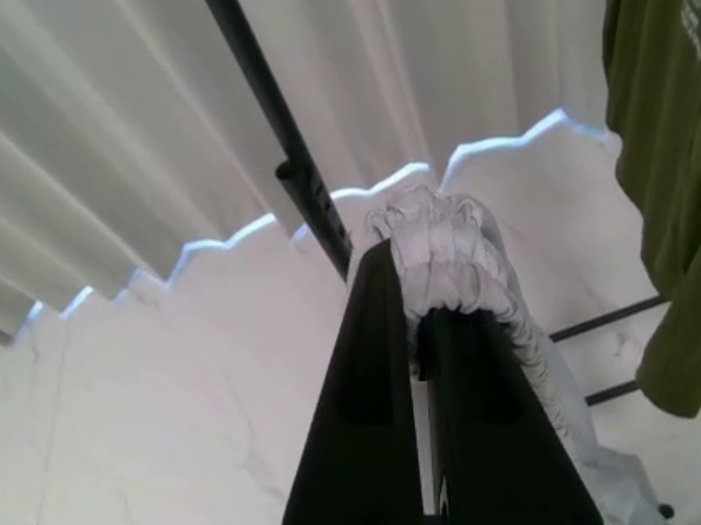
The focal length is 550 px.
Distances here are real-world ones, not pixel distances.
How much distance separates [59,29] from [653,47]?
972mm

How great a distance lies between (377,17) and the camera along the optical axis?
1089 mm

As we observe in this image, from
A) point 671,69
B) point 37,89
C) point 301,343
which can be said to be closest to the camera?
point 671,69

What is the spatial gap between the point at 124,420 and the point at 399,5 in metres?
1.115

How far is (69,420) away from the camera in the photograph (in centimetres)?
133.8

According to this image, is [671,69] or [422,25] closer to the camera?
[671,69]

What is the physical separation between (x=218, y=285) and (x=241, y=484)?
0.534 m

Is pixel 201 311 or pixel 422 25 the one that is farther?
pixel 201 311

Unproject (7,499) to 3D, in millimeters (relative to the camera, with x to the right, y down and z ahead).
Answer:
(-805, 557, 1260)

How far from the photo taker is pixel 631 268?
1.127 metres

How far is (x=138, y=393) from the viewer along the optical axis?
4.358 ft

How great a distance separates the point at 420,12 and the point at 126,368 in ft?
3.591

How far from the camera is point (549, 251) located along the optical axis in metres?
1.214

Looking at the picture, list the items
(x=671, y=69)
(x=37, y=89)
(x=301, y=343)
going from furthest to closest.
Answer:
(x=301, y=343) > (x=37, y=89) > (x=671, y=69)

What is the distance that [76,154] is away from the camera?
119.8 centimetres

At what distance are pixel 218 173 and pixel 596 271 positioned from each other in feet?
2.958

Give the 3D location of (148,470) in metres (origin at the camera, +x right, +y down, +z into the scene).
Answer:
(-0.450, 0.465, 1.199)

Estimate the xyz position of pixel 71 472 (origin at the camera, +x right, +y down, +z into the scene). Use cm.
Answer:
(-64.9, 49.0, 125.2)

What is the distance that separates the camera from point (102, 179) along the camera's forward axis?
127.2 centimetres

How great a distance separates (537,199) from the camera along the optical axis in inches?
51.27

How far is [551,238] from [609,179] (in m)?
0.211

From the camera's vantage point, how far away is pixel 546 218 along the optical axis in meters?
1.264
